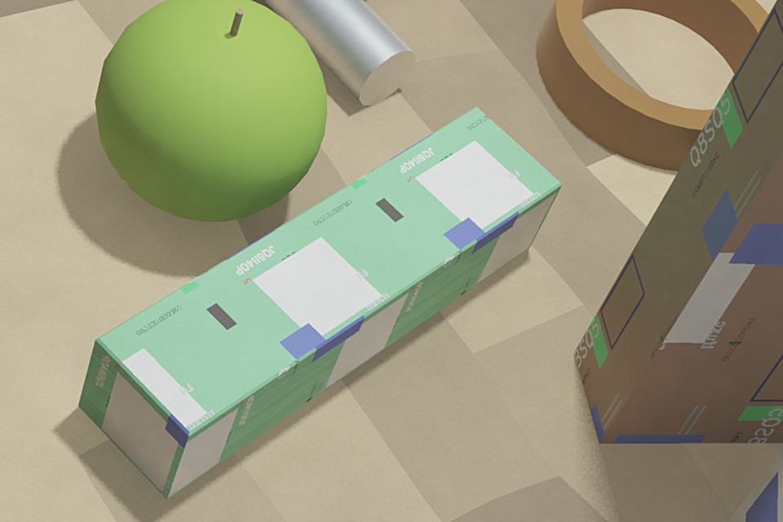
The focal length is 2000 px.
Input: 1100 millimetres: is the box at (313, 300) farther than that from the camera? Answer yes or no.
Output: no
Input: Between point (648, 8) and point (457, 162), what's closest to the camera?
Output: point (457, 162)
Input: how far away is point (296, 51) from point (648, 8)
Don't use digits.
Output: two hundred thirteen millimetres
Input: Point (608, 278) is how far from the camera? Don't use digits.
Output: seven hundred eighteen millimetres
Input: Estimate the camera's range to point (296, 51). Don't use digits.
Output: six hundred fifty-three millimetres
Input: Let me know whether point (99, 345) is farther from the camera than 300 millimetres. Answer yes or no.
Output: yes
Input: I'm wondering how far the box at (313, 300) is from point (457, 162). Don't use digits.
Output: eighty-five millimetres
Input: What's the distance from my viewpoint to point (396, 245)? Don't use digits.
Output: six hundred fifty-one millimetres
